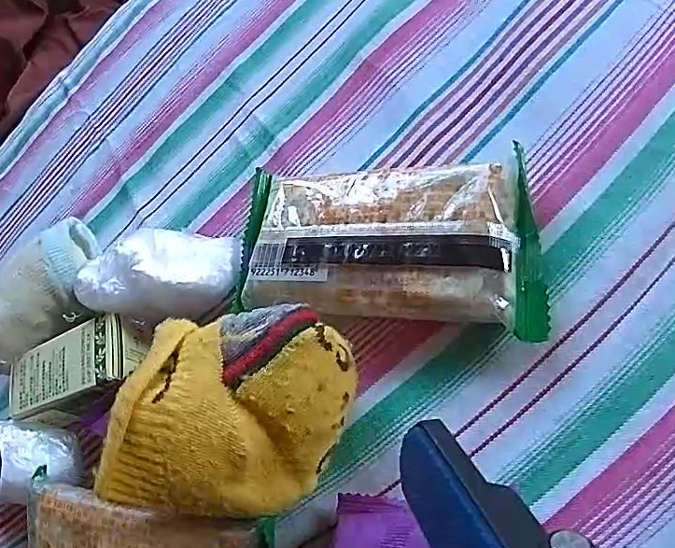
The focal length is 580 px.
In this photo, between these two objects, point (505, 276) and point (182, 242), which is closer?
point (505, 276)

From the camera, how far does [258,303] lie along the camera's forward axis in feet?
0.67

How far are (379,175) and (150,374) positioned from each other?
0.10m

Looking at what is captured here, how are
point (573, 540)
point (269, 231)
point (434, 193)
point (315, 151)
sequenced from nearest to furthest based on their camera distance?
point (573, 540), point (434, 193), point (269, 231), point (315, 151)

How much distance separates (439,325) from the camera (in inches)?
7.22

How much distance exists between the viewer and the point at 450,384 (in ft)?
0.57

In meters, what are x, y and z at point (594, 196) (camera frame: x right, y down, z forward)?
(0.085, -0.024, 0.174)

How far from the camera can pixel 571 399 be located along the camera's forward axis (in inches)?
6.13

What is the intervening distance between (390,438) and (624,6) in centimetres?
18.3

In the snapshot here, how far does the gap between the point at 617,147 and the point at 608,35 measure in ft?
0.16

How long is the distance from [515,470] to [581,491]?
2.1 centimetres

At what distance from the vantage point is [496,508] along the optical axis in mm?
84

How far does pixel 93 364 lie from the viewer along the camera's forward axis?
0.21 meters

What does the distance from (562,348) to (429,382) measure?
43mm

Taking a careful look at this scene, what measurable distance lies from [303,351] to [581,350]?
0.08 meters

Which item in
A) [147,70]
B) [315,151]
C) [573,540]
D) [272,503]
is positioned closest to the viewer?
[573,540]

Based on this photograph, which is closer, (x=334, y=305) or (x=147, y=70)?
(x=334, y=305)

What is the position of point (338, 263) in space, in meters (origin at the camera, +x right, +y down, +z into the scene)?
(0.000, -0.003, 0.186)

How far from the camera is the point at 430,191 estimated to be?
18.0cm

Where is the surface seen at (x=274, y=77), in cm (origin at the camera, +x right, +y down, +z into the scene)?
(-2.8, -9.4, 26.4)

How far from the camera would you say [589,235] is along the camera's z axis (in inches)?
6.70

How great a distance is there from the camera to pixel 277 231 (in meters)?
0.20
